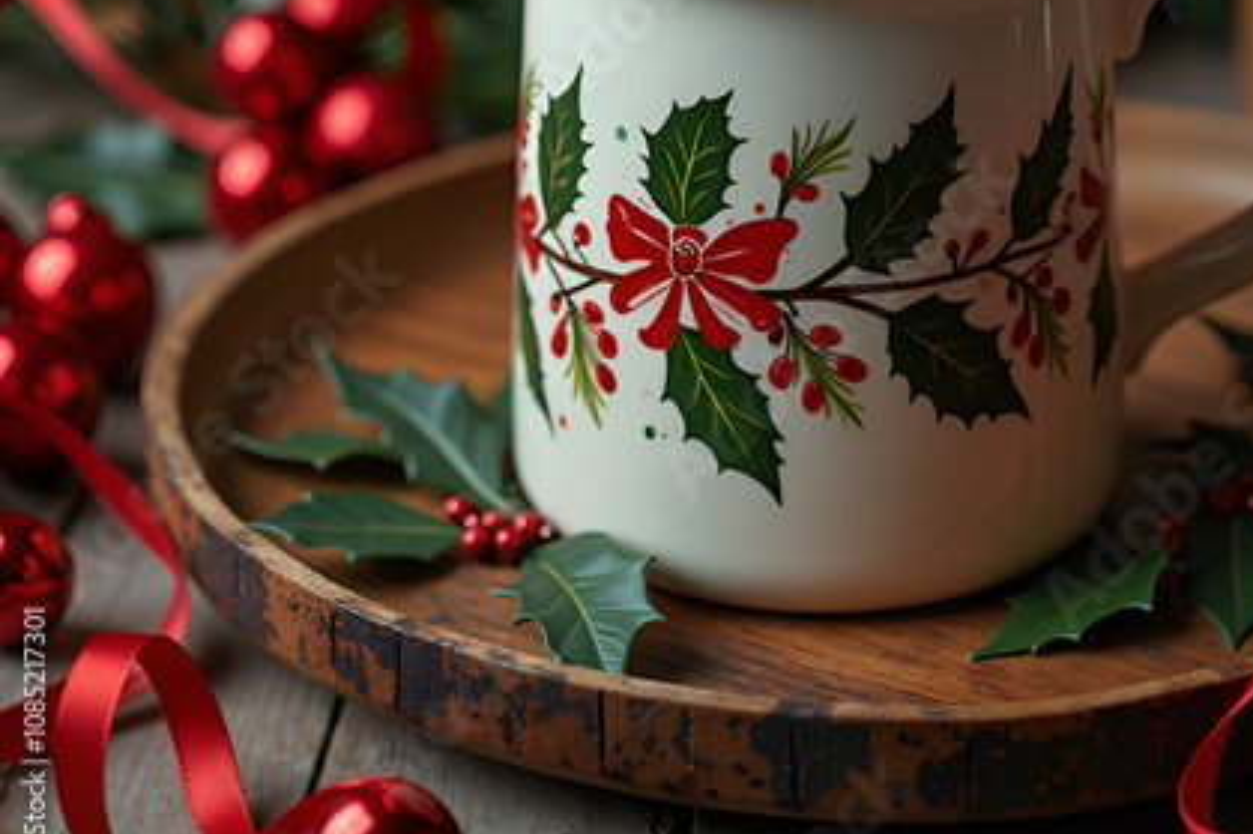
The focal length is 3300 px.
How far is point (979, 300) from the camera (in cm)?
42.3
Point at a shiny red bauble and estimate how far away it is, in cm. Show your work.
Location: (88, 282)
Edge pixels: (49, 204), (136, 354)
Size in pixels = √((136 - 49)² + (354 - 204)²) = 173 px
Real size ≈ 2.7 cm
Distance = focal length · real size / size in pixels = 3300 · 2.7 / 173 = 51.5 cm
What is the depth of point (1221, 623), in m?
0.428
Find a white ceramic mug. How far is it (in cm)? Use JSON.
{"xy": [859, 168], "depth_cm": 41.3}
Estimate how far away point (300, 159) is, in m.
0.558
